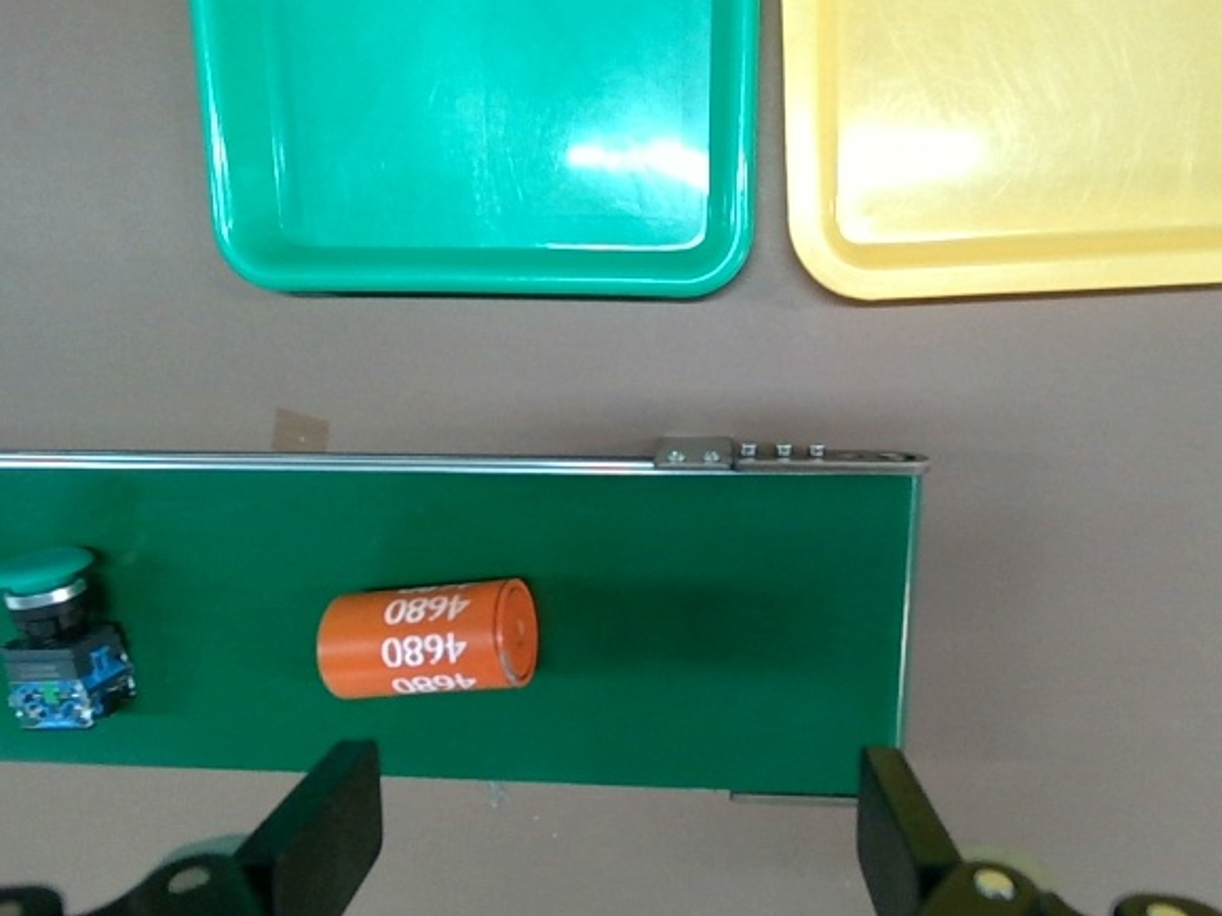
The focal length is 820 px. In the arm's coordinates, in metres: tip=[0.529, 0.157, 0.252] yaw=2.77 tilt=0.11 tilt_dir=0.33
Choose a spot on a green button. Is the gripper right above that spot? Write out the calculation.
Green button: at (34, 573)
Spot straight below the gripper: (687, 528)
Error right in the picture ~ -0.285 m
Error up in the picture ~ -0.017 m
Picture right, in the arm's axes = (cos(yaw), sin(yaw)) = (cos(2.77), sin(2.77)) = (-0.932, 0.363)
Picture up, in the arm's axes = (-sin(yaw), cos(yaw)) = (-0.363, -0.932)
Move = error right * picture right + error up * picture up = -0.285 * (-0.932, 0.363) + (-0.017) * (-0.363, -0.932) = (0.272, -0.088) m
New position = tip + move = (0.529, 0.157) + (0.272, -0.088) = (0.801, 0.069) m
Distance to move = sqrt(0.272**2 + (-0.088)**2) = 0.286 m
Lined up (within 0.02 m)? 0.286 >= 0.02, so no
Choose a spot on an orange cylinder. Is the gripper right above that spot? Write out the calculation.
Orange cylinder: at (467, 636)
Spot straight below the gripper: (687, 528)
Error right in the picture ~ -0.087 m
Error up in the picture ~ -0.036 m
Picture right, in the arm's axes = (cos(yaw), sin(yaw)) = (cos(2.77), sin(2.77)) = (-0.932, 0.363)
Picture up, in the arm's axes = (-sin(yaw), cos(yaw)) = (-0.363, -0.932)
Move = error right * picture right + error up * picture up = -0.087 * (-0.932, 0.363) + (-0.036) * (-0.363, -0.932) = (0.094, 0.002) m
New position = tip + move = (0.529, 0.157) + (0.094, 0.002) = (0.623, 0.159) m
Distance to move = sqrt(0.094**2 + 0.002**2) = 0.094 m
Lined up (within 0.02 m)? 0.094 >= 0.02, so no
